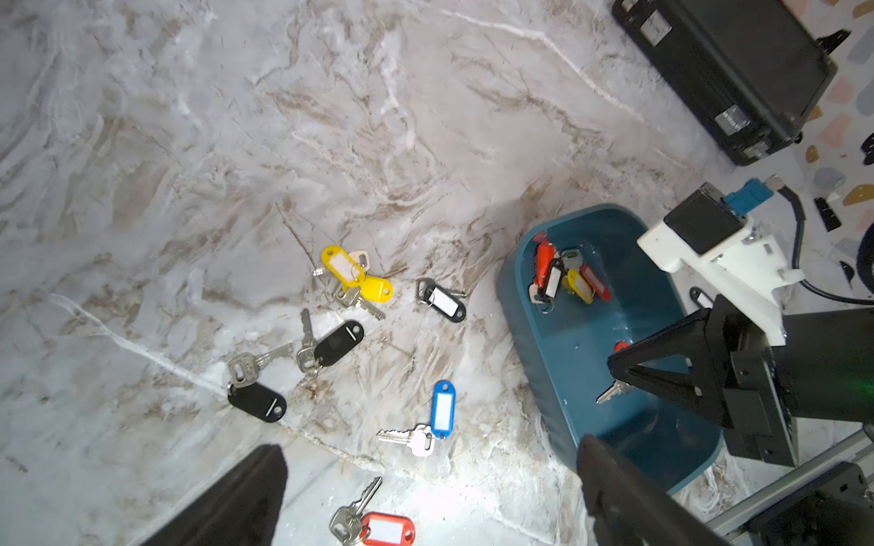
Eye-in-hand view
From this vantage point, how far off is the white insert at [442, 300]? Answer in a sentence.
It's about 30.9 centimeters away.

Gripper pointing at the white insert at [442, 300] with under 3 centimeters of offset from its axis? Write 1 for yes and 0 for no.
0

How much farther forward along the gripper's axis is the blue tag at [444, 409] than the fingertips? Tell me briefly.
14.6 centimeters.

do i go right to grab the blue tag at [444, 409]? Write 1 for yes and 0 for no.
1

